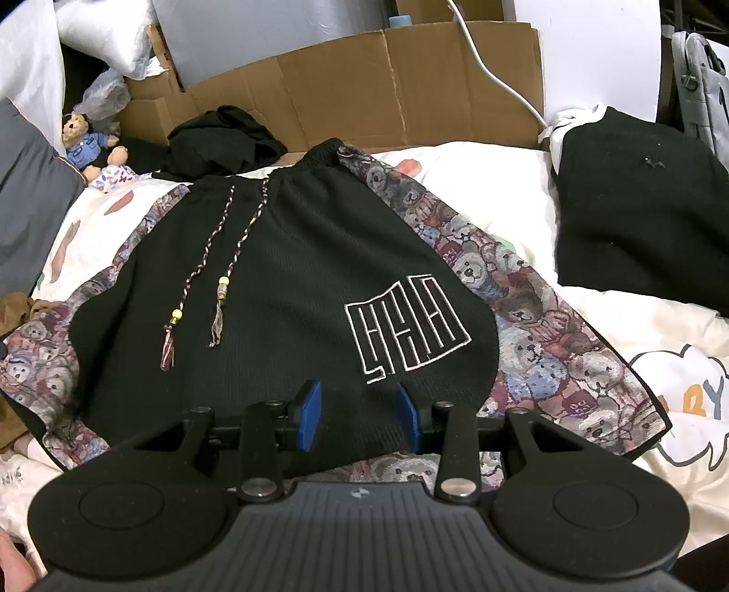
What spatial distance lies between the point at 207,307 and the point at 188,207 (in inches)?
10.12

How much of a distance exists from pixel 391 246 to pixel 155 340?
0.868 ft

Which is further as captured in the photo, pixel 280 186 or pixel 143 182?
pixel 143 182

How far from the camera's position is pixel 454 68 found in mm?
392

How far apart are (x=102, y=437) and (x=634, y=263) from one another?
1.713 feet

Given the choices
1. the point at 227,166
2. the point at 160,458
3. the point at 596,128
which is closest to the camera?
the point at 160,458

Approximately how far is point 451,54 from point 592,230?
324 mm

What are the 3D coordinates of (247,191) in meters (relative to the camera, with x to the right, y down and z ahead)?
(-0.163, -0.170, 0.452)

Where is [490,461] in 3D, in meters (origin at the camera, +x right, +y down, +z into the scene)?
(0.075, 0.088, 0.177)

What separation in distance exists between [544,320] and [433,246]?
0.127m

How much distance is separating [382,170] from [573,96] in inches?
12.41

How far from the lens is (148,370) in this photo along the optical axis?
0.295m

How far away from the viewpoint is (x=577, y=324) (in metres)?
0.213

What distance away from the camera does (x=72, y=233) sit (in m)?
0.549

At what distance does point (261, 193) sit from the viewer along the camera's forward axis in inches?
16.76

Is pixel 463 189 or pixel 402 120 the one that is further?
pixel 402 120

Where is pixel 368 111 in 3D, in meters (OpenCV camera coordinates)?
(0.011, -0.334, 0.508)

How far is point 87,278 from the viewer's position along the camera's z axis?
489 millimetres

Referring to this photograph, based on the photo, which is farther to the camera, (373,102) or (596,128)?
(373,102)

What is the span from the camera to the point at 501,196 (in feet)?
1.177

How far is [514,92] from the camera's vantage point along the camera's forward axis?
37.6 centimetres

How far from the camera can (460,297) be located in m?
0.258

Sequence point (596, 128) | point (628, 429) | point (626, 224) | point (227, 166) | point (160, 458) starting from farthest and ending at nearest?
point (227, 166) → point (596, 128) → point (626, 224) → point (628, 429) → point (160, 458)
